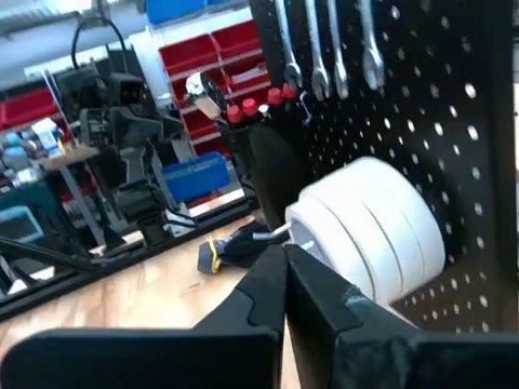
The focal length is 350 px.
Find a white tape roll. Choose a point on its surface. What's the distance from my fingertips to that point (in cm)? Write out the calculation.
Where the fingertips would meet: pixel (283, 256), depth ≈ 10.9 cm
White tape roll: pixel (317, 227), depth ≈ 25.4 cm
Ahead = object depth - fingertip depth = 25.4 - 10.9 = 14.5 cm
Right of the fingertips ≈ 3.8 cm
Down from the fingertips ≈ 0.4 cm
Distance = √(ahead² + right² + down²) = √(14.5² + 3.8² + 0.4²) = 15.0 cm
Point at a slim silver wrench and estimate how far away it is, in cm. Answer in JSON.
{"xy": [374, 75], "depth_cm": 22.2}
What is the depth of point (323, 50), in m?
0.281
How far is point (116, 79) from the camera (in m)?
0.562
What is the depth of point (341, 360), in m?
0.057
